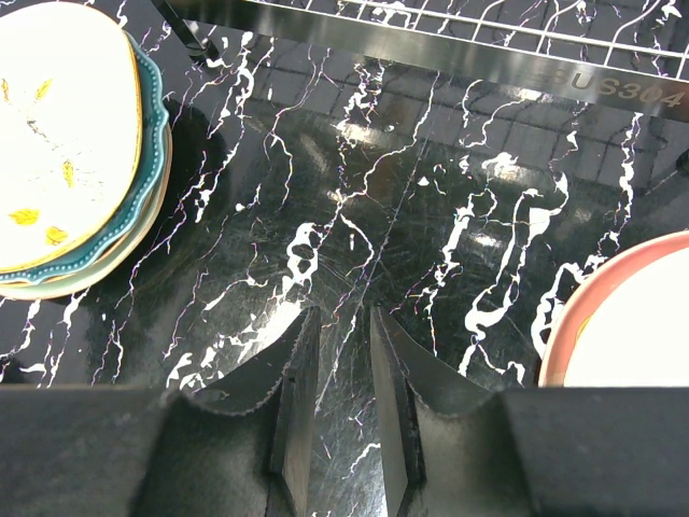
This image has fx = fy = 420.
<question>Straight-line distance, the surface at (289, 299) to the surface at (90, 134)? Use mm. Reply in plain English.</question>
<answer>The real-world distance between the surface at (289, 299) and the surface at (90, 134) is approximately 186 millimetres.</answer>
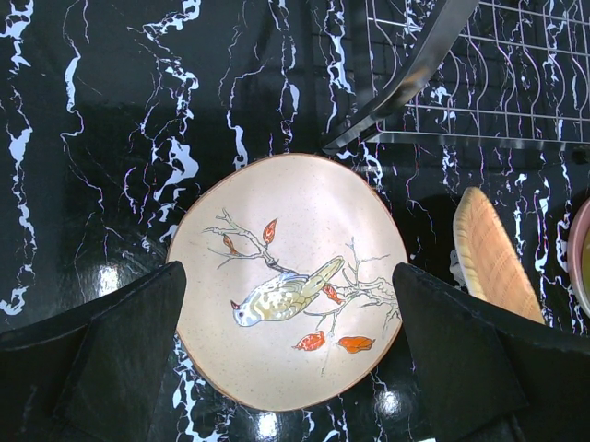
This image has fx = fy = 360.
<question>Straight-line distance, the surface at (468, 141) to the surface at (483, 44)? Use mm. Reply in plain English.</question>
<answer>The real-world distance between the surface at (468, 141) and the surface at (483, 44) is approximately 130 millimetres.</answer>
